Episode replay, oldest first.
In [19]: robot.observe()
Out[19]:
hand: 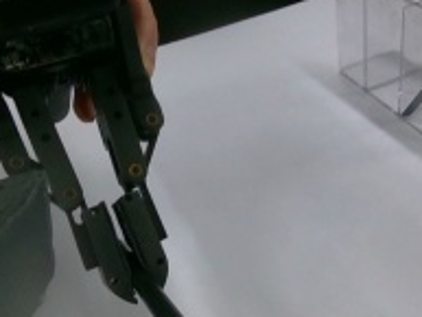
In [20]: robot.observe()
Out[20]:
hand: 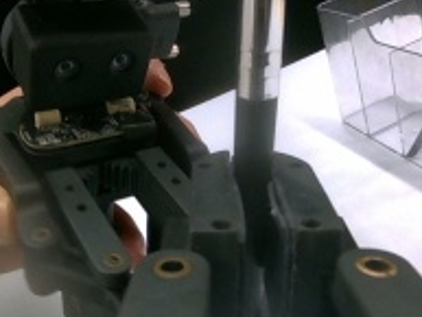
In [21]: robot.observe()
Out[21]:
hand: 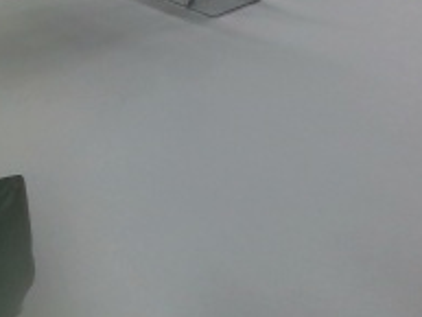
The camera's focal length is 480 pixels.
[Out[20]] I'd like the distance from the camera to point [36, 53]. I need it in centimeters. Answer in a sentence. Point [36, 53] is at a depth of 13.5 cm.
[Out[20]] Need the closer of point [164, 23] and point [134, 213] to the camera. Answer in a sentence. Of point [164, 23] and point [134, 213], the camera is closer to point [164, 23].
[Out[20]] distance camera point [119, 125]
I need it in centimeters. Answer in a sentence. The z-distance from the camera to point [119, 125] is 16.3 cm.
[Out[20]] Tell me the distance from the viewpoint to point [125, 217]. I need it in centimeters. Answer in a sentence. Point [125, 217] lies at roughly 18.5 cm from the camera.
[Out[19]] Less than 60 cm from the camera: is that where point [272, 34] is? Yes.
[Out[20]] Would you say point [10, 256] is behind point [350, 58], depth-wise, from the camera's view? No.
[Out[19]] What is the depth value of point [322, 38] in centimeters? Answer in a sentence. The camera is separated from point [322, 38] by 44.8 cm.
